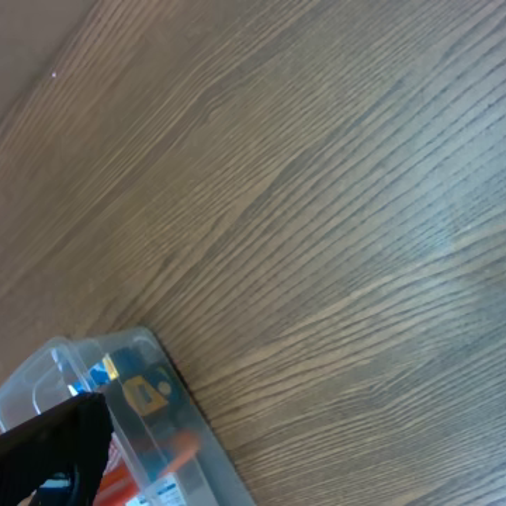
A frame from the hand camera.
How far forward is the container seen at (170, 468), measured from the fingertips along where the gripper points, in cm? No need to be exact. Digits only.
20
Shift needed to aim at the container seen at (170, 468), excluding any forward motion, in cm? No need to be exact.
left: 13, down: 26
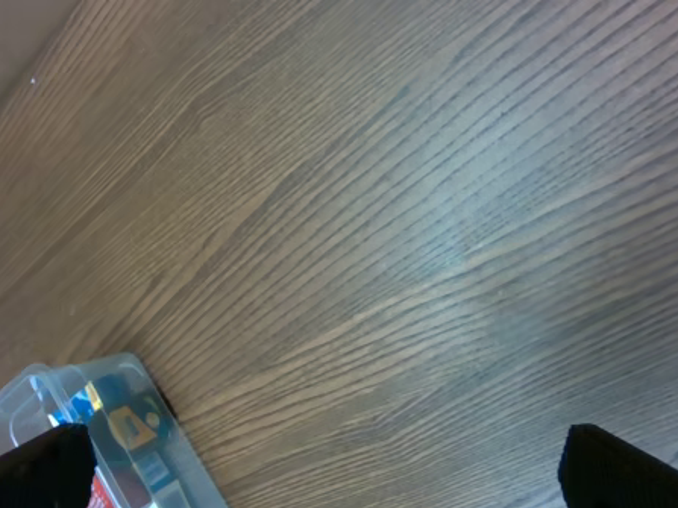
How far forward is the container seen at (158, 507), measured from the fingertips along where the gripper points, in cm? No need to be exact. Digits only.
21
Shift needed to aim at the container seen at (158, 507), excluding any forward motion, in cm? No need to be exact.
left: 13, down: 26
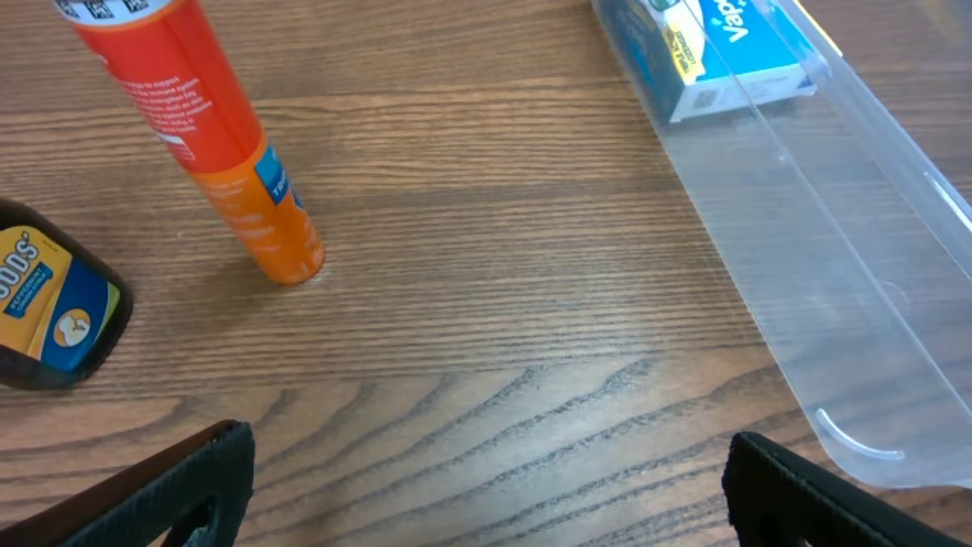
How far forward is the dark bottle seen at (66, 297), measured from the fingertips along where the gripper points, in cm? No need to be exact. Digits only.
8
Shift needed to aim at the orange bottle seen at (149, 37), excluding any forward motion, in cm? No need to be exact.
left: 8, up: 7
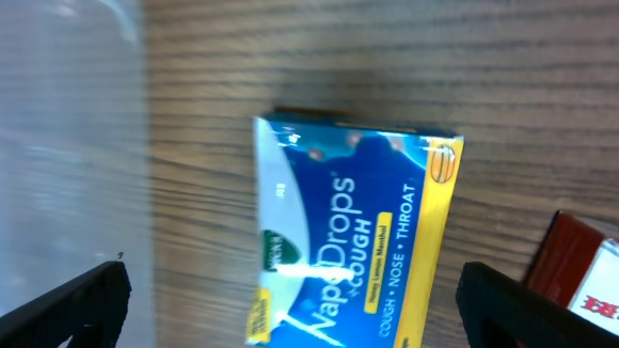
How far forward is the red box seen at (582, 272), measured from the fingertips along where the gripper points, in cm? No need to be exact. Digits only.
3
